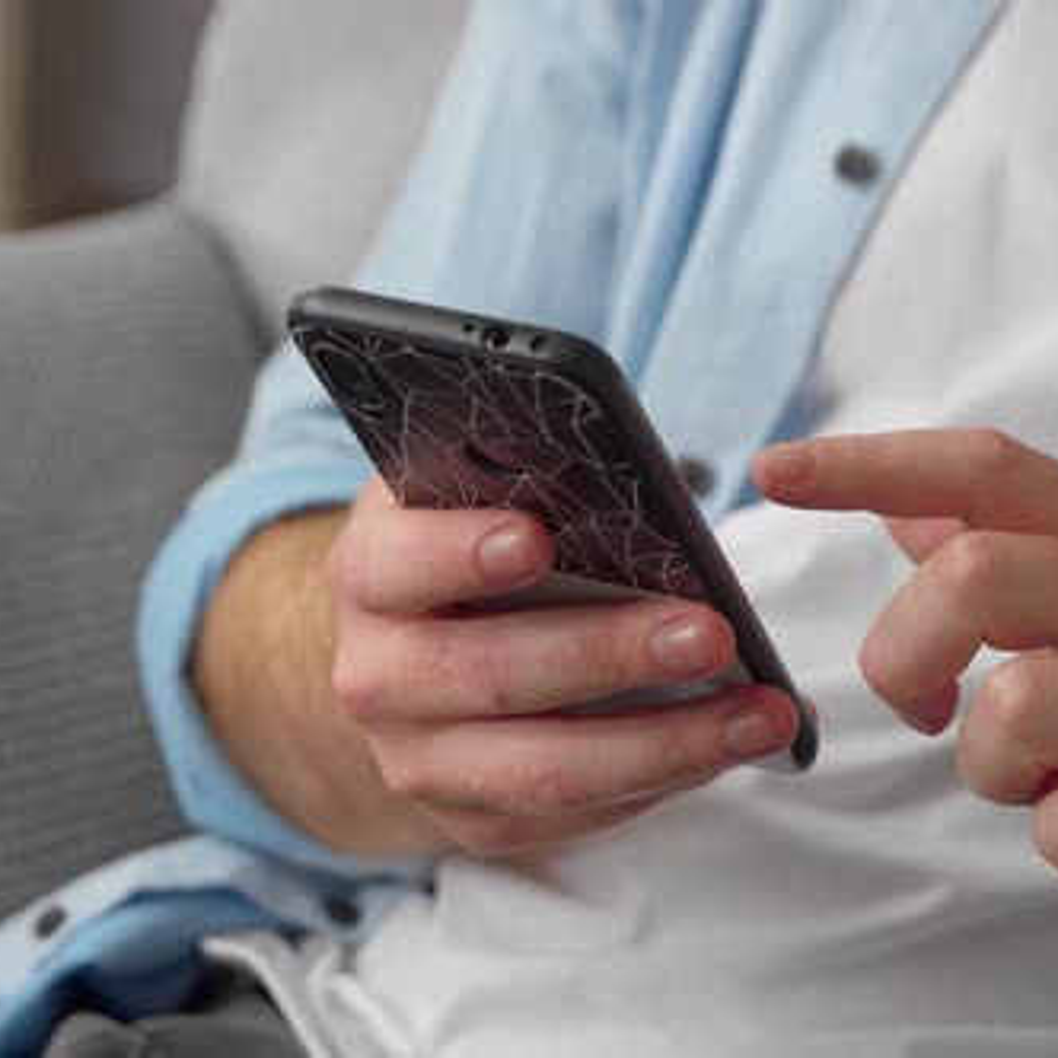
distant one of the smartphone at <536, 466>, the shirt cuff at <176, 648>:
The shirt cuff.
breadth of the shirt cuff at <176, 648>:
10.5 centimetres.
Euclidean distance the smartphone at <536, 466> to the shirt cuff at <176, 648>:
27.0 centimetres.
